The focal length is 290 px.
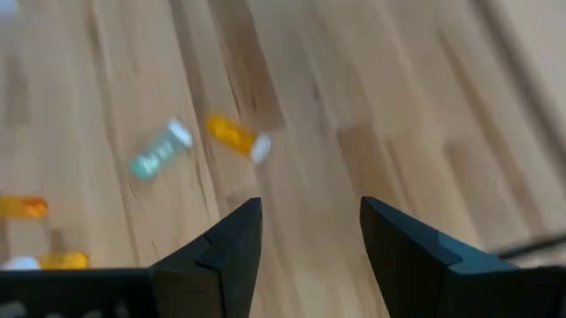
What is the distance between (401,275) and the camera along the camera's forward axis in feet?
0.250

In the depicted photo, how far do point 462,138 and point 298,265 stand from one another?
7.72 inches

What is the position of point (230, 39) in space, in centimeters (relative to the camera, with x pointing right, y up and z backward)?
(-6.4, 13.2, -31.3)

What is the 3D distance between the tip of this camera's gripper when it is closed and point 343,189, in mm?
169

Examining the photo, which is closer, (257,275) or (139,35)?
(257,275)

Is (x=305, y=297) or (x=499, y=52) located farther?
(x=499, y=52)

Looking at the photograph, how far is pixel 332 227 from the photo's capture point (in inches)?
10.51

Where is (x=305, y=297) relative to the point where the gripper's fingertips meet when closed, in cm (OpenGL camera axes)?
(0.5, -10.7, -14.9)

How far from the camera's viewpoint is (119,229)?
0.283 meters

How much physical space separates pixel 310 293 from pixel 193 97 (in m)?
0.228

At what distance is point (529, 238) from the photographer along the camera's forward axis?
251 mm

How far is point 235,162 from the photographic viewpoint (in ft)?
0.936

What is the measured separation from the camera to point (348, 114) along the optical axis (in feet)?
0.934

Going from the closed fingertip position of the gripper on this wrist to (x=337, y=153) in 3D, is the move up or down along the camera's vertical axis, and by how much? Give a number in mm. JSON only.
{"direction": "up", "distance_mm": 24}

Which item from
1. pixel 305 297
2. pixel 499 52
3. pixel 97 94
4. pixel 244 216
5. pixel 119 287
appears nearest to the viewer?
pixel 119 287

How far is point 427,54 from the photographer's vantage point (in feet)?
0.947

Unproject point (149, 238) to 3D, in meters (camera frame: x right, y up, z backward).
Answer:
(-0.136, -0.078, -0.279)

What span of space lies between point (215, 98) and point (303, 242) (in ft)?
0.564

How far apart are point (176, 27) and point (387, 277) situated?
1.114ft

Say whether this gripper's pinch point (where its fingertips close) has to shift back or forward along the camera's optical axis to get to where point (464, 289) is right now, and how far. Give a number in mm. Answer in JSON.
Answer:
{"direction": "back", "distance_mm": 56}

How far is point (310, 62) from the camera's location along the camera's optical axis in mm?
299

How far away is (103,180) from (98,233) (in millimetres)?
53

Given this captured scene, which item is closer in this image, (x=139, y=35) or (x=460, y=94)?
(x=460, y=94)

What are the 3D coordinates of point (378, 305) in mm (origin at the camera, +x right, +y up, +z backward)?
(81, -130, -253)

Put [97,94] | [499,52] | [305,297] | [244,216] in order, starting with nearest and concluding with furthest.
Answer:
[244,216] → [305,297] → [499,52] → [97,94]

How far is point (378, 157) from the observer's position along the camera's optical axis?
0.901 feet

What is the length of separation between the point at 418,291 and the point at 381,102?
24.1cm
